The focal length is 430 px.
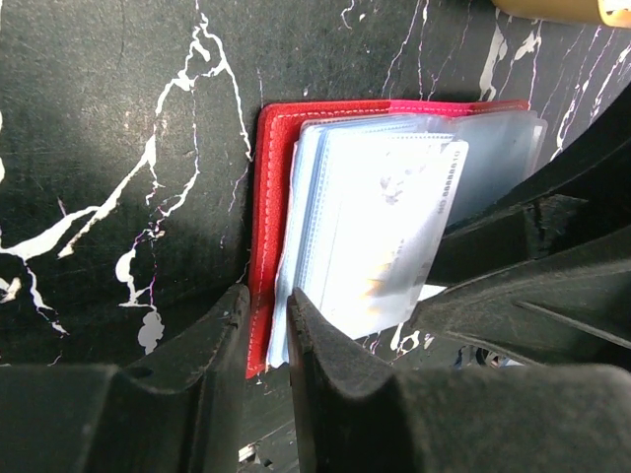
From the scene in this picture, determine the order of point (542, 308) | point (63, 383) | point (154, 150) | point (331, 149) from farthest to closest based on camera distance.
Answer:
point (542, 308)
point (331, 149)
point (154, 150)
point (63, 383)

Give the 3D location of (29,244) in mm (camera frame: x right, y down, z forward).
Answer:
(-65, 2, 90)

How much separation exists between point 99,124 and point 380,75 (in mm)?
97

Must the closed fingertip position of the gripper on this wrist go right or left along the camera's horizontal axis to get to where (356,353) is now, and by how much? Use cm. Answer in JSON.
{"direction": "right", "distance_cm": 2.6}

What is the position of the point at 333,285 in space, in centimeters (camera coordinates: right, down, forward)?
(0.6, 1.8, 15.8)

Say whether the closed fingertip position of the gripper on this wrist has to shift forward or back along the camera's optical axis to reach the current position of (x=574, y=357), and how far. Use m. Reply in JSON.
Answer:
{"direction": "forward", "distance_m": 0.024}

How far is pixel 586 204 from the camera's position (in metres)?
0.18

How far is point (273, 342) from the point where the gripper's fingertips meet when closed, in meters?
0.02

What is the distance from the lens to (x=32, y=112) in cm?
8.0

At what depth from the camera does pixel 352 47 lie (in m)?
0.14

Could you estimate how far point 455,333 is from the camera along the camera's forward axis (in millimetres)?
166

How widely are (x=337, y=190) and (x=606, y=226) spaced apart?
121 millimetres

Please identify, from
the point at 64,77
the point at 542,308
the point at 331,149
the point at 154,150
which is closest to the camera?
the point at 64,77

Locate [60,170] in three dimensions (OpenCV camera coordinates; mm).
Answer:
(-56, -15, 89)

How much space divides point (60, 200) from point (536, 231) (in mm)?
174

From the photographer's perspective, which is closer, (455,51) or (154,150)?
(154,150)

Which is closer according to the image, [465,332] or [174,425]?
[174,425]

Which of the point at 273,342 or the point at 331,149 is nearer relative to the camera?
the point at 331,149

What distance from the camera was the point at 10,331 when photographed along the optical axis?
9.6 centimetres

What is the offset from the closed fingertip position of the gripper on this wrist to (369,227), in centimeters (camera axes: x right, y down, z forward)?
(3.6, -2.3, 0.7)

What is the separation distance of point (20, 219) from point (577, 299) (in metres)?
0.17

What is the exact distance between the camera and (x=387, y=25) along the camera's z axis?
14.2 cm

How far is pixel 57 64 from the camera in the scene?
8.0cm

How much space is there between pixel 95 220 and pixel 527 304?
14.3cm

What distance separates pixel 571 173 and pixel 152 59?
159 millimetres

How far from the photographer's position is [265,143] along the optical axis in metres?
0.12

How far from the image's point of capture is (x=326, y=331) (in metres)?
0.10
